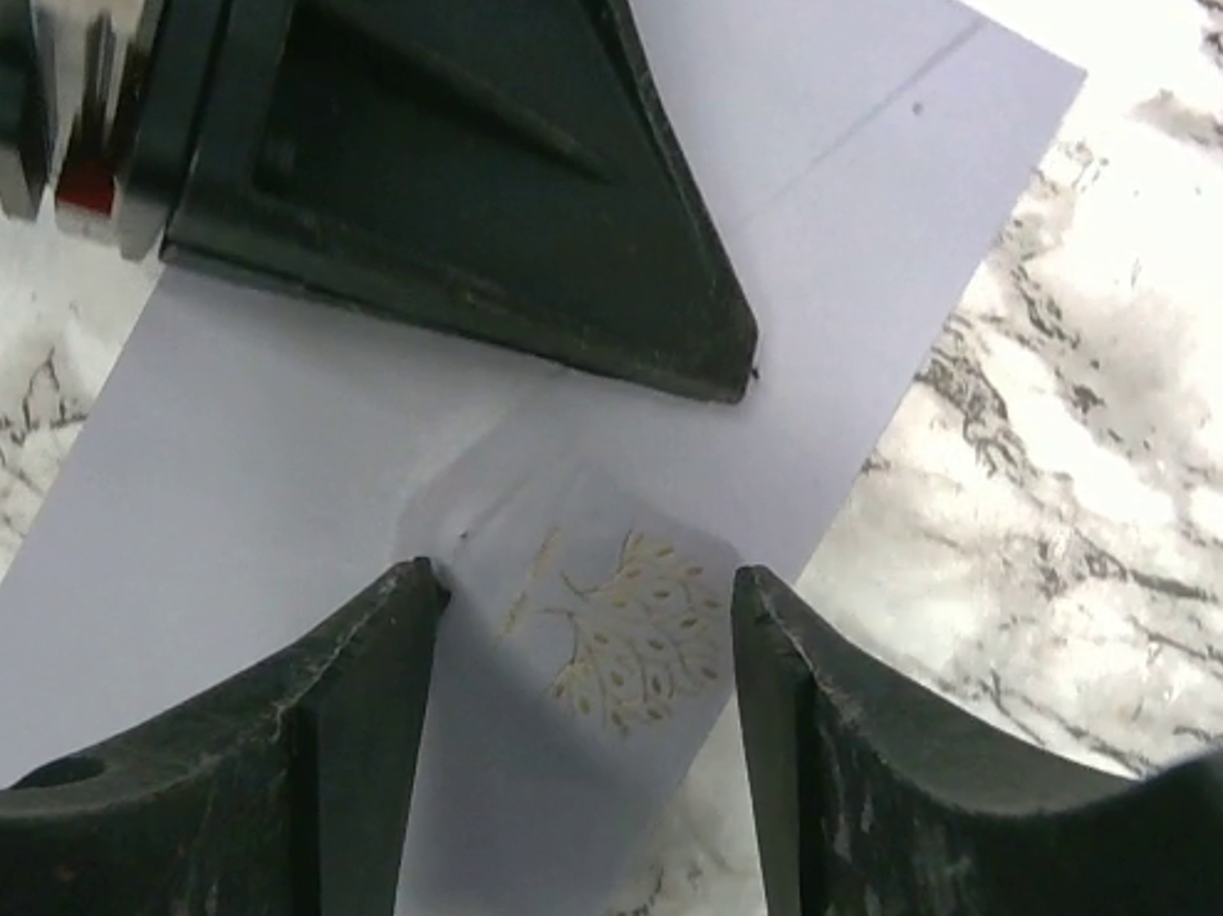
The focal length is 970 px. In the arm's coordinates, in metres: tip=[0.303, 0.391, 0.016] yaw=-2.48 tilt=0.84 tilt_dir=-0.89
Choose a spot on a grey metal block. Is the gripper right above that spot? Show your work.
Grey metal block: at (70, 13)
Going straight down, the gripper lands at: (585, 587)
Gap right in the image: about -0.029 m
Gap up in the image: about 0.053 m
Image right, in the arm's axes = (cos(yaw), sin(yaw)) = (cos(-2.48), sin(-2.48)) = (-0.789, -0.614)
Image up, in the arm's axes = (-sin(yaw), cos(yaw)) = (0.614, -0.789)
Move = gap right * image right + gap up * image up = -0.029 * (-0.789, -0.614) + 0.053 * (0.614, -0.789) = (0.055, -0.024) m
New position = tip + move = (0.303, 0.391) + (0.055, -0.024) = (0.358, 0.367) m
Distance to move = sqrt(0.055^2 + (-0.024)^2) = 0.060 m
Lined up (within 0.02 m)? 0.060 >= 0.02, so no
